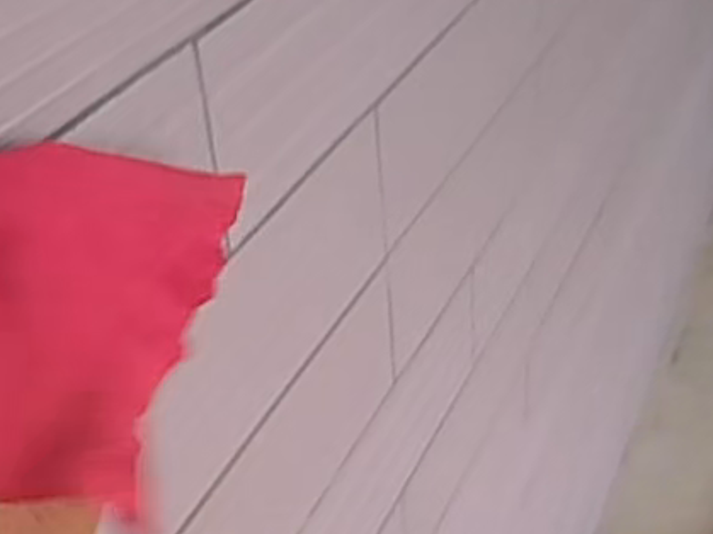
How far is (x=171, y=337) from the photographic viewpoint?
0.33 metres

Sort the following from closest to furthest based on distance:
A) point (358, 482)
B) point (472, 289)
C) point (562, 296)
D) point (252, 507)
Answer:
point (252, 507), point (358, 482), point (472, 289), point (562, 296)

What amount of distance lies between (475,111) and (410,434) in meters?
0.23

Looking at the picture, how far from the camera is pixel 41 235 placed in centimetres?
30.9

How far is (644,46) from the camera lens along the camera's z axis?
48.96 inches

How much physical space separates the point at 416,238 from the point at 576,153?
1.351 ft

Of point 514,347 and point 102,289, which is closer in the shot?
point 102,289

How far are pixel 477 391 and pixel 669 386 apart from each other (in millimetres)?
1094

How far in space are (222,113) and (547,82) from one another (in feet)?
1.64

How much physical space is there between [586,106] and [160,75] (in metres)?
0.69

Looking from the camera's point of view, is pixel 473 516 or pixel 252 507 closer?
pixel 252 507

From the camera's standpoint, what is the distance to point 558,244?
106.1 cm

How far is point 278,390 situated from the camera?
0.56m

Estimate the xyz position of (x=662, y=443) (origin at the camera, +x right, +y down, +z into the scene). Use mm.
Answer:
(528, 303, 1784)

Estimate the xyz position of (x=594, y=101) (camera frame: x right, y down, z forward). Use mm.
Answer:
(240, -166, 1057)

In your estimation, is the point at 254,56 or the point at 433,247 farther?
the point at 433,247

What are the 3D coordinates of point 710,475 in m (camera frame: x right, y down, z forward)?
(0.600, 0.353, 1.746)

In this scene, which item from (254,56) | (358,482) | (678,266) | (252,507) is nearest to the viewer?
(254,56)

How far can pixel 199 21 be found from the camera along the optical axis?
0.42 m

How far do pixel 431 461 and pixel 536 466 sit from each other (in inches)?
16.15

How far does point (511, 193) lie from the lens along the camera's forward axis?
86.7 cm

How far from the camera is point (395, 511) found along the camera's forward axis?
75.4 centimetres

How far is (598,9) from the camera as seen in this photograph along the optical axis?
99.5 cm
